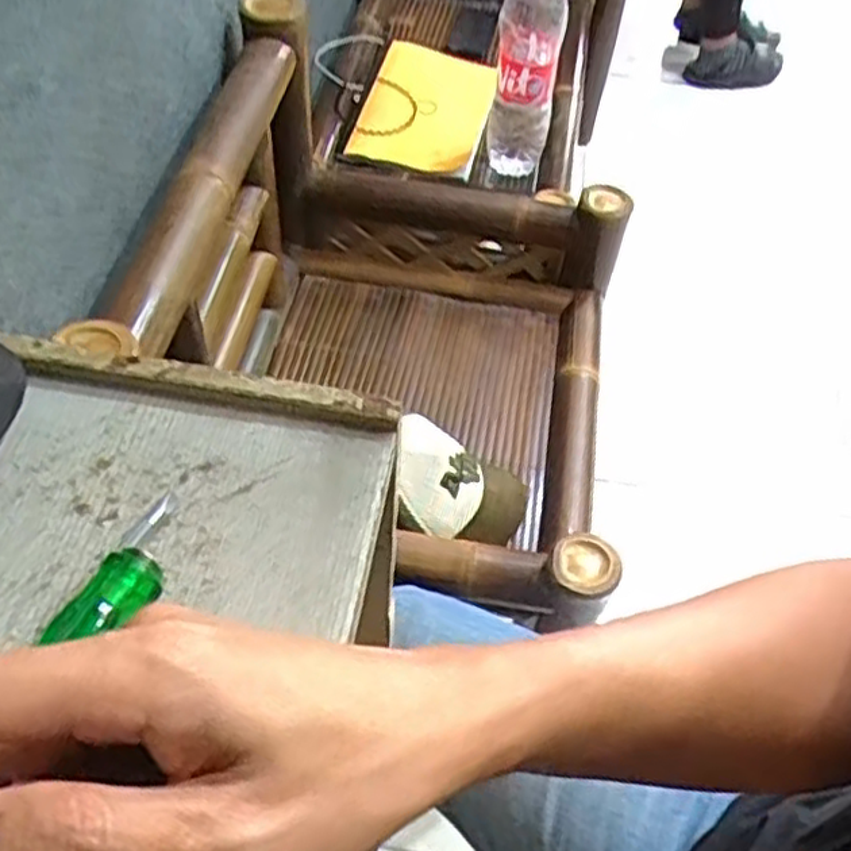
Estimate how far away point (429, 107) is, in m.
1.137
